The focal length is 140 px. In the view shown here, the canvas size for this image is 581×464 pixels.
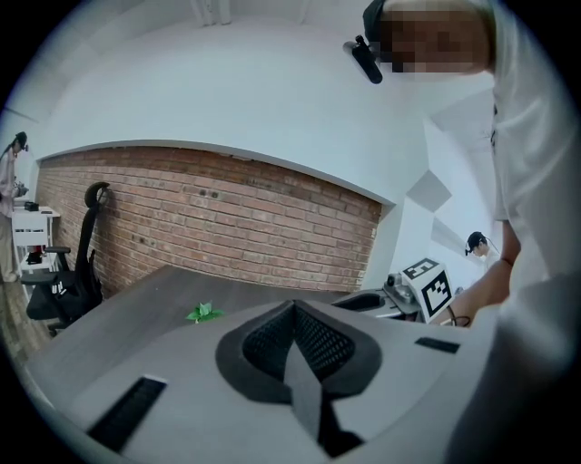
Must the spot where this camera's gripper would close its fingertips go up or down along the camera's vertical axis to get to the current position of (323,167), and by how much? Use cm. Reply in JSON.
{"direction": "up", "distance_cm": 38.0}

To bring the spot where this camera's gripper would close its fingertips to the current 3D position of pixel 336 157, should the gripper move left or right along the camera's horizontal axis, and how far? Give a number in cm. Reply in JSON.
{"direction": "right", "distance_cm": 22.5}

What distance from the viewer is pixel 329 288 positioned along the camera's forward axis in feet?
2.847

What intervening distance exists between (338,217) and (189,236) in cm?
88.7

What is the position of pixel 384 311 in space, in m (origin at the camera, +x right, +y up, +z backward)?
(0.138, -0.117, -0.163)

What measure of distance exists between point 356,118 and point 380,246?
84.3 centimetres

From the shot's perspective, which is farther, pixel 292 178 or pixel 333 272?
pixel 333 272

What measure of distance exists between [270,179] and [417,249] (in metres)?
1.075

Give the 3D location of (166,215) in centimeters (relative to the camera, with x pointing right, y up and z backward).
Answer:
(-72.1, 10.0, -62.7)

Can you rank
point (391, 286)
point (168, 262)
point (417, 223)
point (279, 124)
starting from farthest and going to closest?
1. point (417, 223)
2. point (168, 262)
3. point (279, 124)
4. point (391, 286)

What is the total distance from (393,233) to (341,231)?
0.337m

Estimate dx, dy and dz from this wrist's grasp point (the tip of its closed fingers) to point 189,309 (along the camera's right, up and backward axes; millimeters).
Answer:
(-387, -234, -289)

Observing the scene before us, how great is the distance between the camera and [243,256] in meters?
0.739

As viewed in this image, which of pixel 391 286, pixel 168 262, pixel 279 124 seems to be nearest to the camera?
pixel 391 286

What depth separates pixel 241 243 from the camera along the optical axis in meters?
0.729

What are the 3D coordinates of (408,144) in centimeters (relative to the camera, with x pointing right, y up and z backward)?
(77.3, 58.6, -65.0)

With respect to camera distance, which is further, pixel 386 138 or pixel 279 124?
pixel 386 138

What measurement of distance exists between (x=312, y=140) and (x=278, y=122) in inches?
7.60

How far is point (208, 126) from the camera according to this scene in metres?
0.508

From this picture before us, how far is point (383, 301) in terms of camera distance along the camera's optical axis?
0.190 metres

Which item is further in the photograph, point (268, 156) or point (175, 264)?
point (175, 264)

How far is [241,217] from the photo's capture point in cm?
71.6

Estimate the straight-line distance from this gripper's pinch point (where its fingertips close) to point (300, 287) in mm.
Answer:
775

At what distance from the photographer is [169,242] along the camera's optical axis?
645 millimetres

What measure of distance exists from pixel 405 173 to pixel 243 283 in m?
1.202

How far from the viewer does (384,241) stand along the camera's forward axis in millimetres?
806

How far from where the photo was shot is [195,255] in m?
0.685
